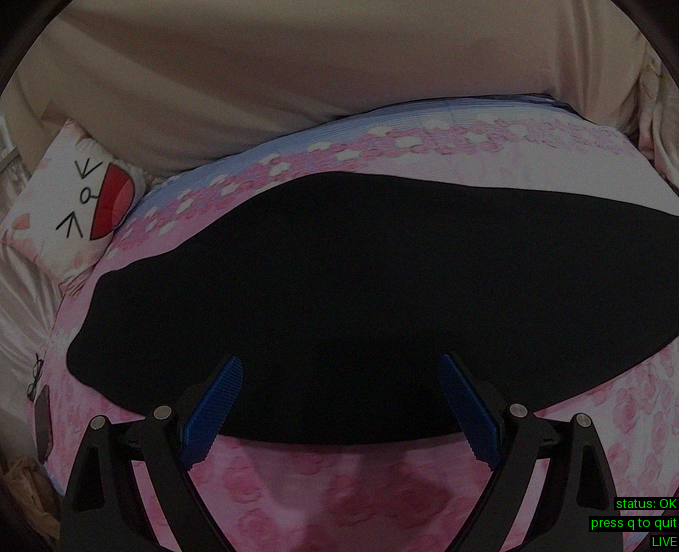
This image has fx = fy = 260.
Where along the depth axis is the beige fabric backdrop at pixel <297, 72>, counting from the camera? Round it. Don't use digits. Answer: twelve inches
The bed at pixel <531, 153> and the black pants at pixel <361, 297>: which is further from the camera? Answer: the bed
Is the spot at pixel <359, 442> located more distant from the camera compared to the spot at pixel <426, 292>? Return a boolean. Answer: false
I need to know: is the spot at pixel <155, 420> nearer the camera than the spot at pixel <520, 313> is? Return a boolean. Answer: true
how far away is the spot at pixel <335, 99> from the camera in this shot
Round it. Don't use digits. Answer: fourteen inches
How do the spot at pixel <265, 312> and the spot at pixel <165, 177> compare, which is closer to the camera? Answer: the spot at pixel <265, 312>
